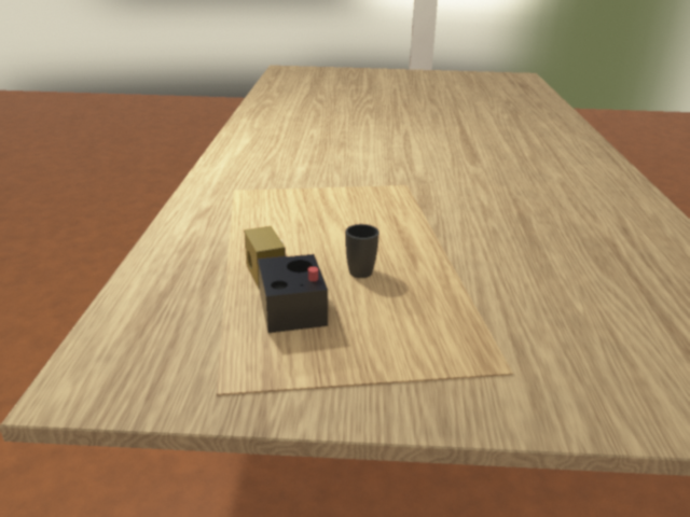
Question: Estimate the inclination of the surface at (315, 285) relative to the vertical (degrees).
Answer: 87 deg

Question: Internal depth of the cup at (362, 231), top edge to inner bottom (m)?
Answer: 0.074 m

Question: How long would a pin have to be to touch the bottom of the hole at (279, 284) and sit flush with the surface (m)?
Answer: 0.008 m

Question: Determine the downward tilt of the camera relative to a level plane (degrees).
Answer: 29 deg

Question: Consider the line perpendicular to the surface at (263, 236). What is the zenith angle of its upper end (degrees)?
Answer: 0 deg

